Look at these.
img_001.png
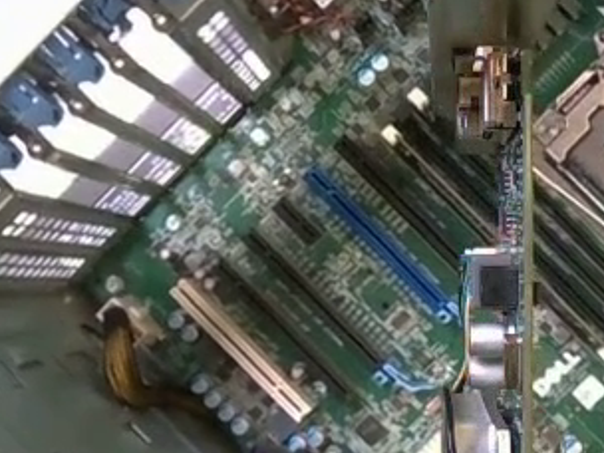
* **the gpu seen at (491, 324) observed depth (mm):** 159
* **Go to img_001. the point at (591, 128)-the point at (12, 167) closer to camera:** point at (12, 167)
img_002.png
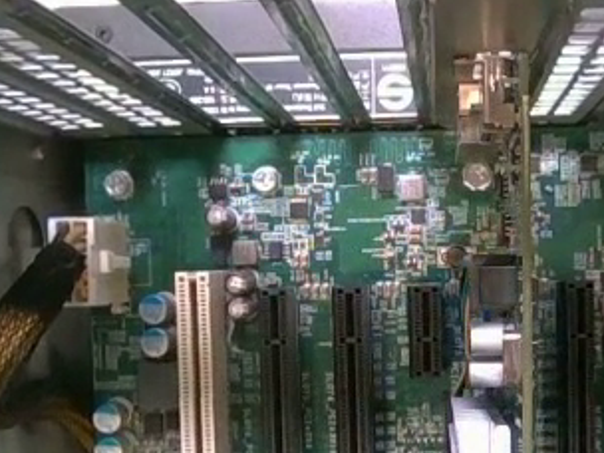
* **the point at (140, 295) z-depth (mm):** 227
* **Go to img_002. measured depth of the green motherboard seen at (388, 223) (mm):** 216
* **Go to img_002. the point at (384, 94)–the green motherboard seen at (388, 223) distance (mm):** 45
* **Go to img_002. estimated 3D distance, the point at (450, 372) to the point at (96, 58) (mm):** 115
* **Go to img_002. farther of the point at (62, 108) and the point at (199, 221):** point at (199, 221)
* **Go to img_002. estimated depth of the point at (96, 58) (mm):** 154
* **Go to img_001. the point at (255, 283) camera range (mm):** 382
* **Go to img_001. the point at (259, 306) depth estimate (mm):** 375
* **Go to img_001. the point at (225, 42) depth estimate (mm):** 317
